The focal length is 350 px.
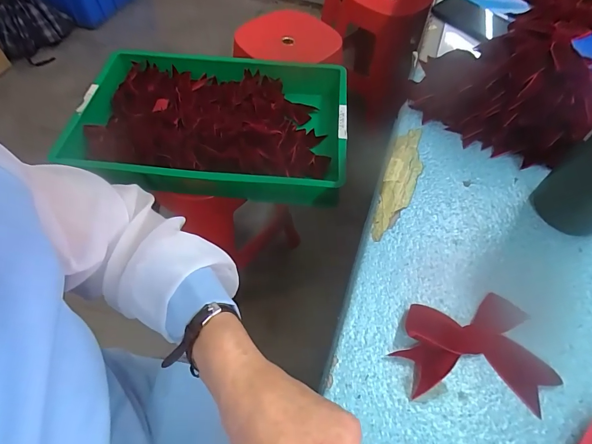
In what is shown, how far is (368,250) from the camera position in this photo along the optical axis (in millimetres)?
382

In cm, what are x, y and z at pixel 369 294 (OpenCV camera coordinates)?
(7.3, 7.3, 35.3)

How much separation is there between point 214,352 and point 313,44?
108.8cm

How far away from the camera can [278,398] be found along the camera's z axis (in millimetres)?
201

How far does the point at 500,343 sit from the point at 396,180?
0.205 metres

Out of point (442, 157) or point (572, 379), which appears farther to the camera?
point (442, 157)

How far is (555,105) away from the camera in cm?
40.2

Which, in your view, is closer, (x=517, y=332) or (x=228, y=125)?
(x=517, y=332)

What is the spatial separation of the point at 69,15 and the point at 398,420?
2.274m

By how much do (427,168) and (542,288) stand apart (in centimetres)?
18.4

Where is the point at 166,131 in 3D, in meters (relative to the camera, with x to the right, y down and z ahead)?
(-0.266, -0.186, 0.727)

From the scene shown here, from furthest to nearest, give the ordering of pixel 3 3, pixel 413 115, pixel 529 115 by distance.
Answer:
pixel 3 3, pixel 413 115, pixel 529 115

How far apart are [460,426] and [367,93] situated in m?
1.325

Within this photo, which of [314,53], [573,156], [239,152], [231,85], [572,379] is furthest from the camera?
[314,53]

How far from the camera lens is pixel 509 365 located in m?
0.318

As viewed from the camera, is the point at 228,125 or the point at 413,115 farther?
the point at 228,125

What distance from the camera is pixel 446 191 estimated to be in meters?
0.433

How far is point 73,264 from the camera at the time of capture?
0.249 metres

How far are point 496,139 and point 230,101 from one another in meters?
0.556

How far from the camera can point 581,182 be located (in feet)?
1.218

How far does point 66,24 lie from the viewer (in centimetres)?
176.8

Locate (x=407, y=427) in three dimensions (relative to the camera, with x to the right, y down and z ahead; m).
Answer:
(0.092, 0.169, 0.291)

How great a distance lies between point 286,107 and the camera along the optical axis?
2.760ft
